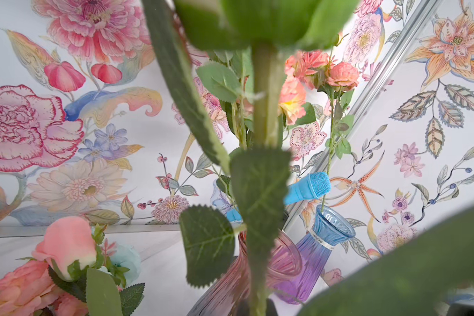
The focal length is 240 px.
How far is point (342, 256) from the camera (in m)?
0.775
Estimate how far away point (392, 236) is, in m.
0.682
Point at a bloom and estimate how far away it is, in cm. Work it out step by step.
Pixel: (6, 128)
Edge pixels: (1, 171), (6, 86)
Size in the image = √((6 − 1)² + (171 − 86)²) = 85 px
Actual size ≈ 12.2 cm
Depth = focal length × actual size ÷ size in the image = 240 × 12.2 ÷ 85 = 34.4 cm
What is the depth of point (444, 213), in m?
0.607
